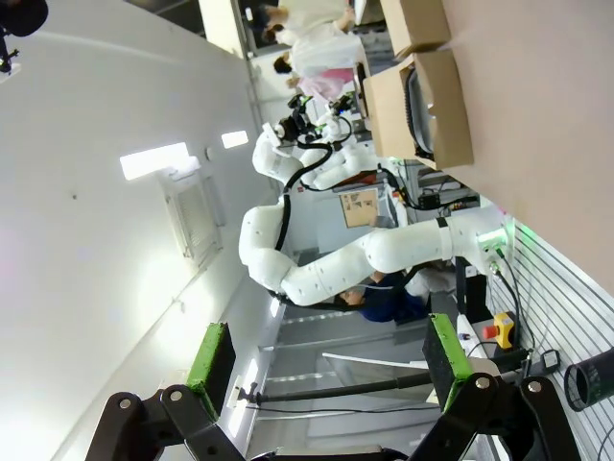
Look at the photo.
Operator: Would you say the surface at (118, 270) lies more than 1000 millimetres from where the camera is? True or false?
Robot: true
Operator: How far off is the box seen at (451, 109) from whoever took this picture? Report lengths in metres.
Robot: approx. 0.622 metres
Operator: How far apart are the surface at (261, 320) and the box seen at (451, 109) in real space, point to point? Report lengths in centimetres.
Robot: approx. 410.0 centimetres
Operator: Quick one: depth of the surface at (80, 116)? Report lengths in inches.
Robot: approx. 68.9 inches
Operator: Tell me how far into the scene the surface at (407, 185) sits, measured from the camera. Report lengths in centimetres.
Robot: approx. 244.2 centimetres
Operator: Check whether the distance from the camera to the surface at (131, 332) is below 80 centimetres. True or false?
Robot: false
